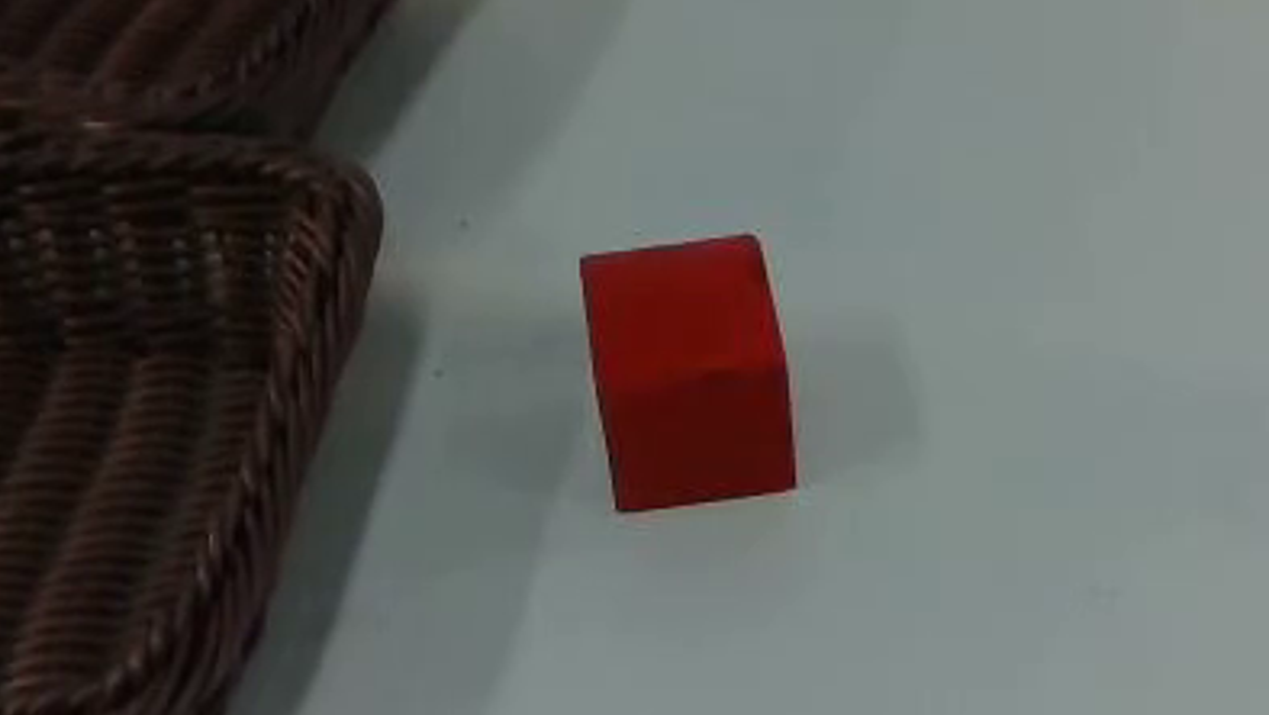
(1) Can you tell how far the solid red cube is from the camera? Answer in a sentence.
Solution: It's 0.481 m away.
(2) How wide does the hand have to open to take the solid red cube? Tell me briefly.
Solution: Probably around 0.046 m.
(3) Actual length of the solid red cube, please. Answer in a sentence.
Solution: My estimate is 0.066 m.
